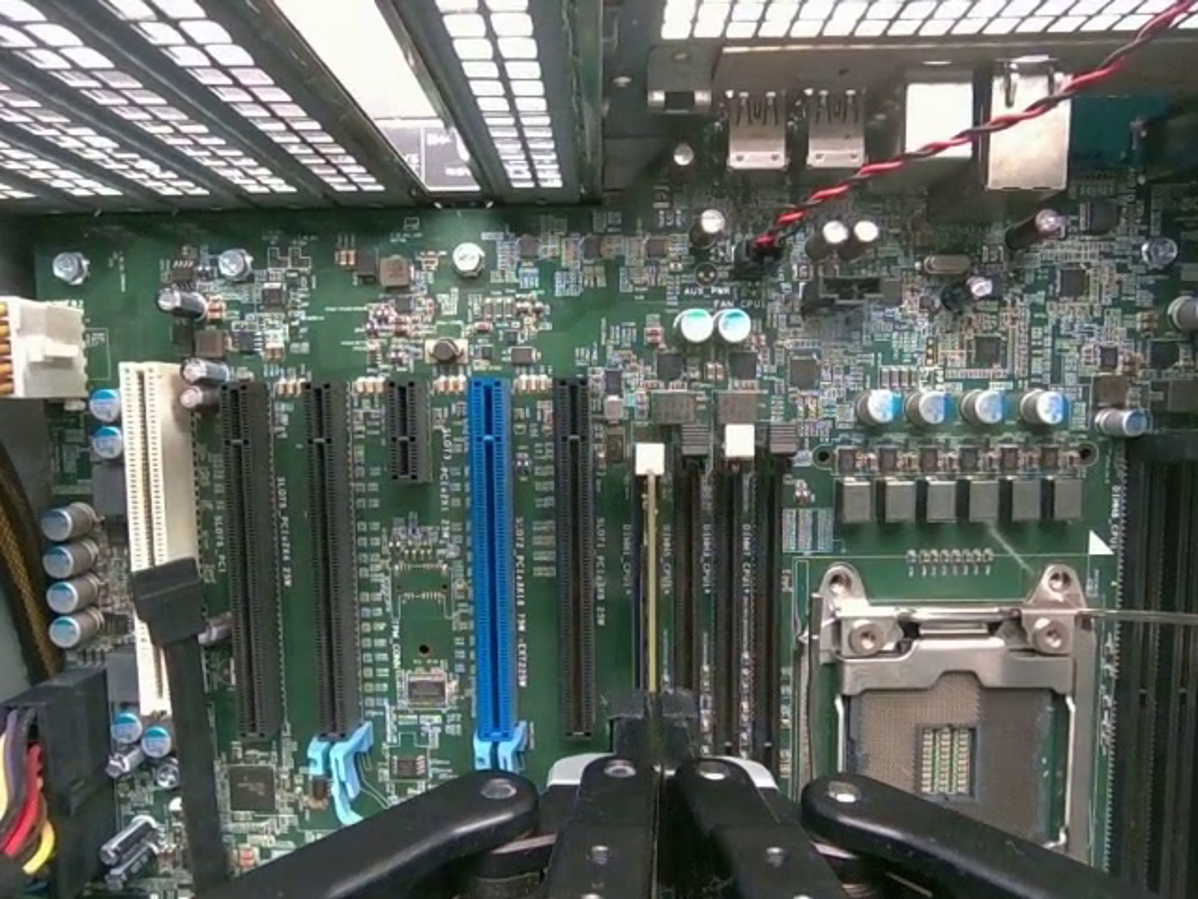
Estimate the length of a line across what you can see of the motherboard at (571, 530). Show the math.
Real size ≈ 26.9 cm
Opposite edges: (62, 549), (1121, 511)
Apparent size = √((1121 - 62)² + (549 - 511)²) = 1060 px
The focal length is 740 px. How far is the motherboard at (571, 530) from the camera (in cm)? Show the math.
Depth = focal length × real size / apparent size = 740 × 26.9 / 1060 = 18.8 cm
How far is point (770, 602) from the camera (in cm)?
18.6
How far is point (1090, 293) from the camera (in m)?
0.183
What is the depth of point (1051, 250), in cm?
18.2
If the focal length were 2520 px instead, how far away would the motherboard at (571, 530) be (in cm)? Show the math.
Depth = focal length × real size / apparent size = 2520 × 26.9 / 1060 = 64.0 cm
